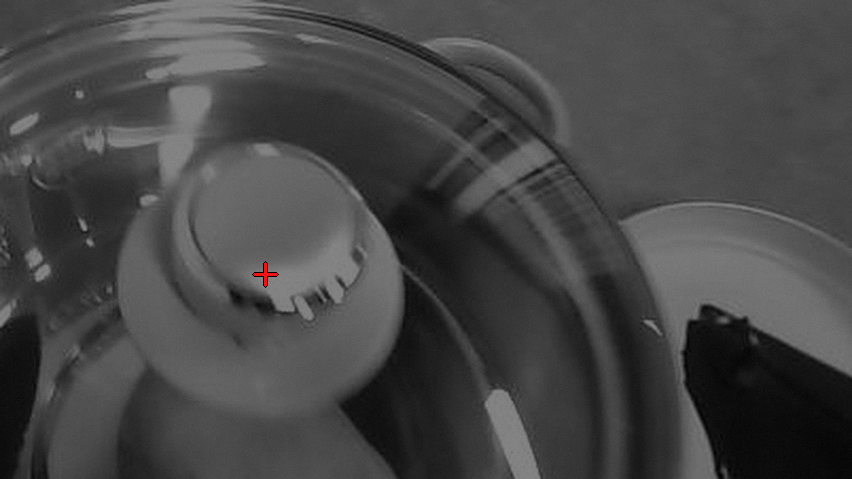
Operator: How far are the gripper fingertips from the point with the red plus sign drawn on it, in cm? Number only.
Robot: 9.0
